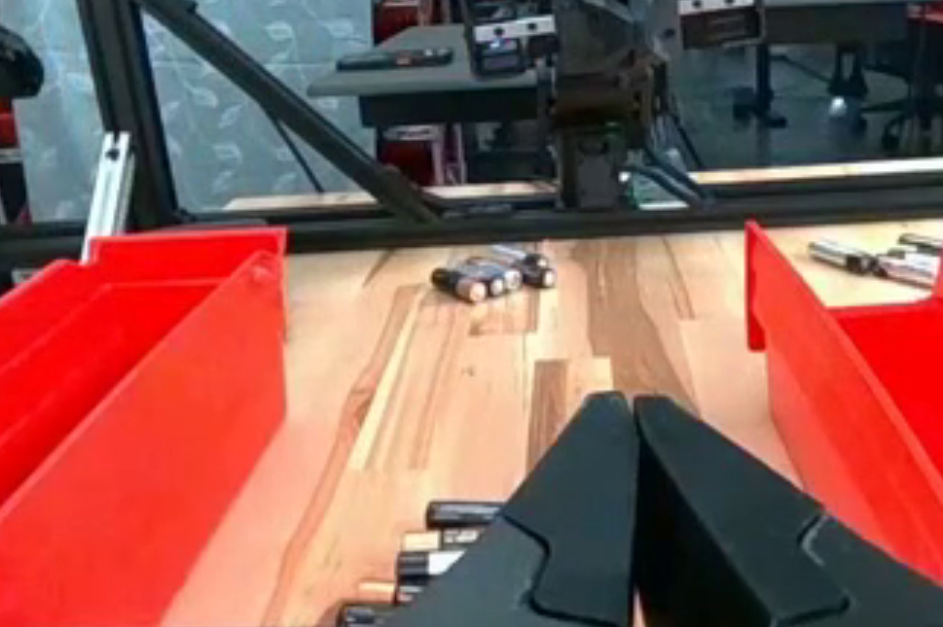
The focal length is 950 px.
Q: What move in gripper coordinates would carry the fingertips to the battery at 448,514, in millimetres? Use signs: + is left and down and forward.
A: 55, 179, 239
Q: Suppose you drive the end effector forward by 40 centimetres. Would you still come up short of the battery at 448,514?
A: no
